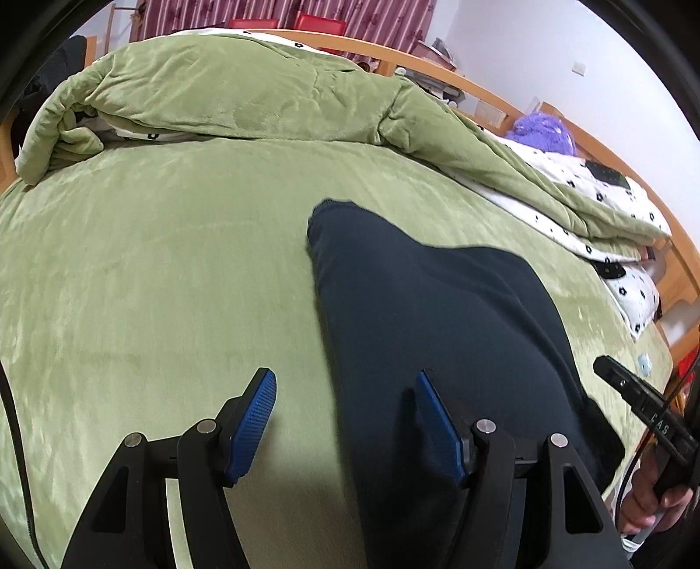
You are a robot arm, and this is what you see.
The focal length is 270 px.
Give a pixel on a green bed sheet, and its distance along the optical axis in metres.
x=153, y=285, 0.203m
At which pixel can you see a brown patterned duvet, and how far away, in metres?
Not visible.
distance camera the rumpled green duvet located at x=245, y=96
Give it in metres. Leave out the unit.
0.383
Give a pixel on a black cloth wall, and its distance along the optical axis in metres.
Not in frame.
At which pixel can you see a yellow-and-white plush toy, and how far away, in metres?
No yellow-and-white plush toy in this image.
